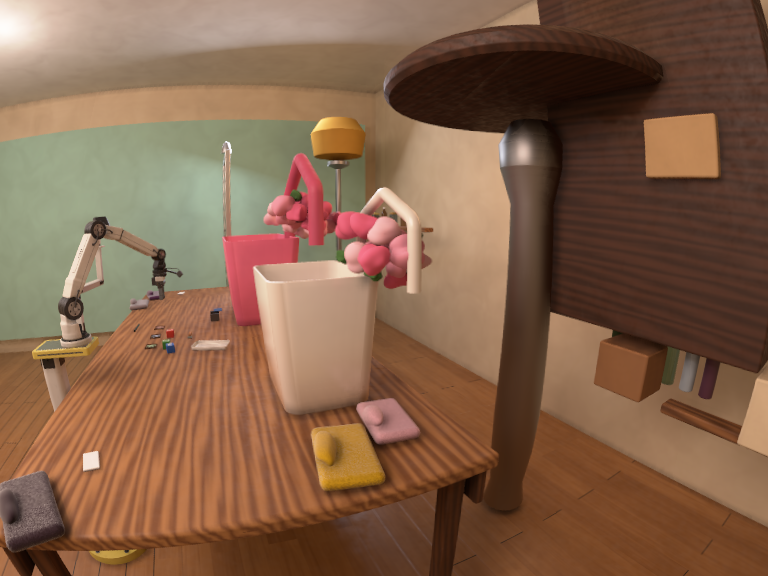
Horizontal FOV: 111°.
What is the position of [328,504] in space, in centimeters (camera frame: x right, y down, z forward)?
(-11.9, 46.4, 75.3)

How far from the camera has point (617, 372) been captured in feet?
4.039

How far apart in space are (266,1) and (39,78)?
2.812 meters

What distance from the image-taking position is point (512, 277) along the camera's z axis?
1571 millimetres

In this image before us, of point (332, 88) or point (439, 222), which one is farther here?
point (332, 88)

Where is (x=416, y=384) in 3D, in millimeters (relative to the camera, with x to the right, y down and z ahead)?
(284, 844, 3375)

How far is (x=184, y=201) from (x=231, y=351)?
3.298 meters

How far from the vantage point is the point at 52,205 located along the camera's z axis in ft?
11.434

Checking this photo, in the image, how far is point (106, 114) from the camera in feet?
12.038

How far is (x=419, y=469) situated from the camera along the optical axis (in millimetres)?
881

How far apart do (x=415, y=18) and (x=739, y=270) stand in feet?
10.245

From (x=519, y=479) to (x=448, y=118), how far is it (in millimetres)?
1804

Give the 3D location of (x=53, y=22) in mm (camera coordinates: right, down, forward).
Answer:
(-2628, -2111, 1828)

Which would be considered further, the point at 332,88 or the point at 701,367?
the point at 332,88

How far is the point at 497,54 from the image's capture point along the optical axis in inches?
38.49

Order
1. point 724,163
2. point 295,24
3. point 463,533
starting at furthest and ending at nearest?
point 295,24
point 463,533
point 724,163

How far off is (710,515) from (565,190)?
1.896 m

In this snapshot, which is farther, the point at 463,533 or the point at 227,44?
the point at 227,44

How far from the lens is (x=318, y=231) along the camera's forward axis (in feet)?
5.879

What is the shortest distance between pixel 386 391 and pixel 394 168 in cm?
389.5

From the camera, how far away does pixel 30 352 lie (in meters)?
3.588

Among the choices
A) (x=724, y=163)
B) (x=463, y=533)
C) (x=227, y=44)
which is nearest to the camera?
(x=724, y=163)

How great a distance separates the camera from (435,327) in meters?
4.188
